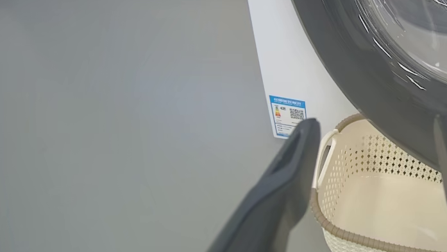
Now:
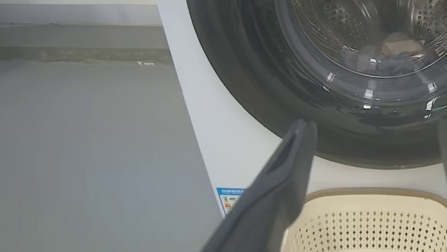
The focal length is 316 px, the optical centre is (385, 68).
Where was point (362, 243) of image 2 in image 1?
[399, 170]
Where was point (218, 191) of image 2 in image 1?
[270, 99]
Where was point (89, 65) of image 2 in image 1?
out of view
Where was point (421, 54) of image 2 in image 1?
out of view
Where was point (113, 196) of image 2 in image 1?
[170, 94]
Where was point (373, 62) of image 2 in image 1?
out of view
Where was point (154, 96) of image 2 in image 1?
[207, 6]
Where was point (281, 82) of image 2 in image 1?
out of view
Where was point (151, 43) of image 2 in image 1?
out of view
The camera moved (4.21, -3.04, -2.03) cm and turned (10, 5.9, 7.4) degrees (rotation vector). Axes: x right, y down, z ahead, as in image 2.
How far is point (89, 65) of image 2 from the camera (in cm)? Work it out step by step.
In image 1: out of view, so can't triangulate
Depth ≈ 101.4 cm
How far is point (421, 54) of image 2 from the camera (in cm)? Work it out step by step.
In image 1: out of view, so can't triangulate
Depth ≈ 46.3 cm
